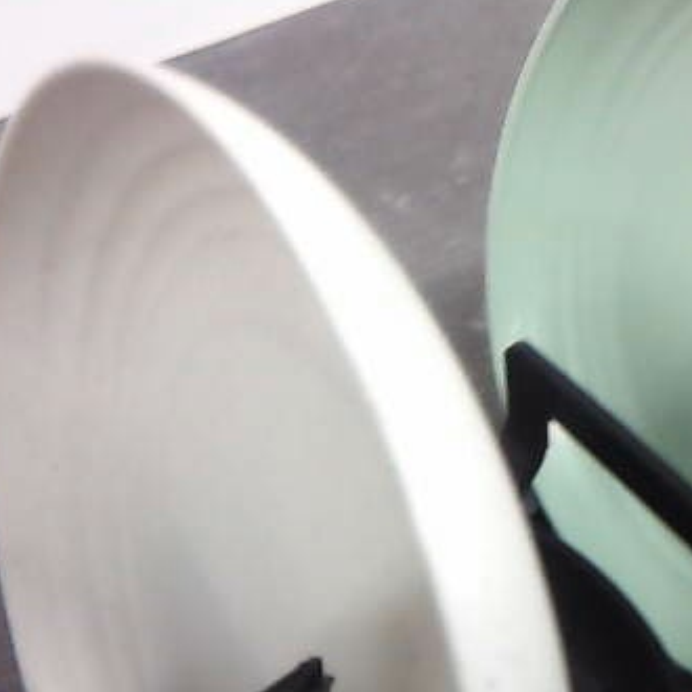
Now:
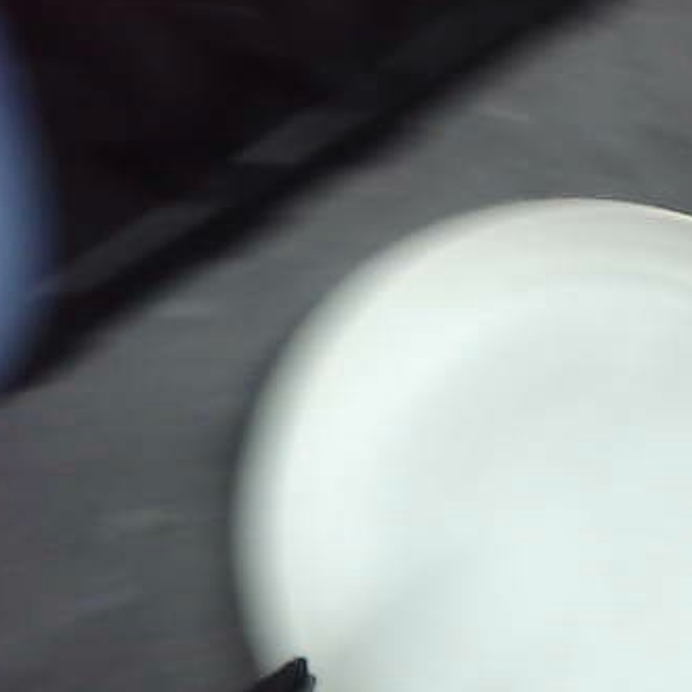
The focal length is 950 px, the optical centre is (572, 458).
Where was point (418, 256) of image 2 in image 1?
out of view
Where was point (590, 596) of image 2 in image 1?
out of view
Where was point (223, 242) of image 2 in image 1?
out of view
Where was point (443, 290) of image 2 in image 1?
out of view
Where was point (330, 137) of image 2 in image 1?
out of view
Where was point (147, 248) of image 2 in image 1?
out of view
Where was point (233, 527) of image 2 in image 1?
out of view
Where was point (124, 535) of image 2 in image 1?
out of view
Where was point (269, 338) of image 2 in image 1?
out of view
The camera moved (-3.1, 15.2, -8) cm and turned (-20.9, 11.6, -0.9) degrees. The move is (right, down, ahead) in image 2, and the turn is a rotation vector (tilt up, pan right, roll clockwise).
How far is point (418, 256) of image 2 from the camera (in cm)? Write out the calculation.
Match in image 1: out of view, so can't triangulate
Estimated depth ≈ 28.2 cm
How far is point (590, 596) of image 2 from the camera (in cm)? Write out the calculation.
Match in image 1: out of view, so can't triangulate
Estimated depth ≈ 27.6 cm
